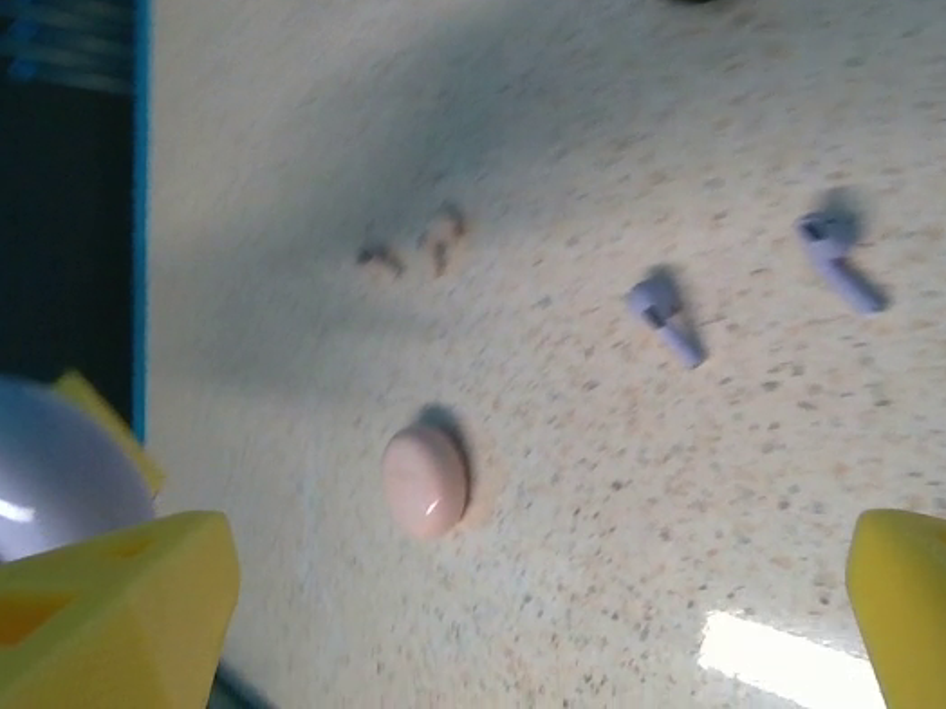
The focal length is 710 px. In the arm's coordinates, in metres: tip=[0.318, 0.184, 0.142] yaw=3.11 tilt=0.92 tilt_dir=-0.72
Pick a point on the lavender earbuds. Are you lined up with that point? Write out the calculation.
Lavender earbuds: at (667, 316)
Where the gripper would land if it went straight down: (895, 437)
Gap right in the picture ≈ -0.065 m
Gap up in the picture ≈ 0.033 m
Picture right, in the arm's axes = (cos(yaw), sin(yaw)) = (cos(3.11), sin(3.11)) = (-1.000, 0.032)
Picture up, in the arm's axes = (-sin(yaw), cos(yaw)) = (-0.032, -1.000)
Move = gap right × picture right + gap up × picture up = -0.065 × (-1.000, 0.032) + 0.033 × (-0.032, -1.000) = (0.064, -0.035) m
Target = tip + move = (0.318, 0.184) + (0.064, -0.035) = (0.382, 0.149) m
Length of the move = √(0.064² + (-0.035)²) = 0.073 m
Lined up (within 0.02 m)? 0.073 ≥ 0.02, so no
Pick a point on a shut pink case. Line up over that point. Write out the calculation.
Shut pink case: at (426, 478)
Where the gripper would land if it went straight down: (895, 437)
Gap right in the picture ≈ -0.184 m
Gap up in the picture ≈ -0.033 m
Picture right, in the arm's axes = (cos(yaw), sin(yaw)) = (cos(3.11), sin(3.11)) = (-1.000, 0.032)
Picture up, in the arm's axes = (-sin(yaw), cos(yaw)) = (-0.032, -1.000)
Move = gap right × picture right + gap up × picture up = -0.184 × (-1.000, 0.032) + (-0.033) × (-0.032, -1.000) = (0.185, 0.027) m
Target = tip + move = (0.318, 0.184) + (0.185, 0.027) = (0.503, 0.211) m
Length of the move = √(0.185² + 0.027²) = 0.187 m
Already lined up (within 0.02 m)? 0.187 ≥ 0.02, so no
